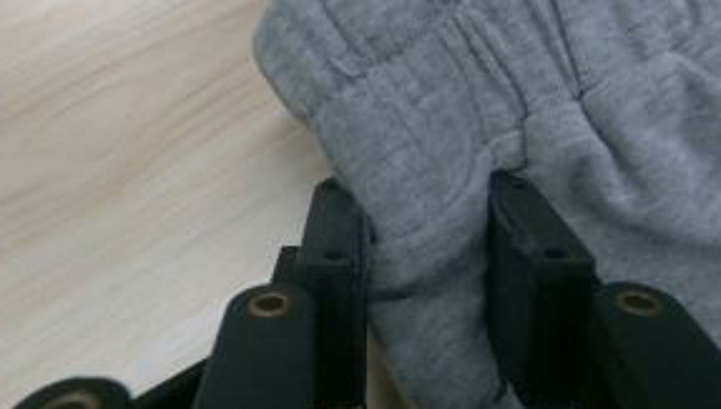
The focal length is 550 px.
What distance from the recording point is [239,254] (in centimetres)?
12.0

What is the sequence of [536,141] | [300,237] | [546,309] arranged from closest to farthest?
[546,309], [536,141], [300,237]

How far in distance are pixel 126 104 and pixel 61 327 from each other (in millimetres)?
52

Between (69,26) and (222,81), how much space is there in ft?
0.138

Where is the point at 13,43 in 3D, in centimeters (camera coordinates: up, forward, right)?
(3.9, 13.4, -8.5)

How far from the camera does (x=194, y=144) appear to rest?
0.127 metres

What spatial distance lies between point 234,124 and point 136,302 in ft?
0.146

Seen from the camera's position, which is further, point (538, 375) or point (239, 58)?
point (239, 58)

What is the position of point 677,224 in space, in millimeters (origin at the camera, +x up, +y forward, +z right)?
(-3, 89, 52)

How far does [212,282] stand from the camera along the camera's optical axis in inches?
4.66

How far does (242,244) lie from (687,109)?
0.299ft

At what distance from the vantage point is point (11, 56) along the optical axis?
0.133 m

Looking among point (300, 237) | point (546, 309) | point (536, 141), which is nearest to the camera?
point (546, 309)

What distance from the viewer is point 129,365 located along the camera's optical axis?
11.4 cm

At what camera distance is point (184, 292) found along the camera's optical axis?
0.387 ft

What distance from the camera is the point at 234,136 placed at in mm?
127

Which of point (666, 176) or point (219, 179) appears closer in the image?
point (666, 176)

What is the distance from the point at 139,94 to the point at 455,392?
0.098 m

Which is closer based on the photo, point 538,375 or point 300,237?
point 538,375

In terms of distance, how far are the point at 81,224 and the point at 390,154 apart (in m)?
0.077

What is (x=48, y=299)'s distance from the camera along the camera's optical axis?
0.385ft

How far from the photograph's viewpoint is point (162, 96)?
13.0cm

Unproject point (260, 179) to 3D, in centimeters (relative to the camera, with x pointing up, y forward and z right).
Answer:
(0.6, 12.4, -2.3)
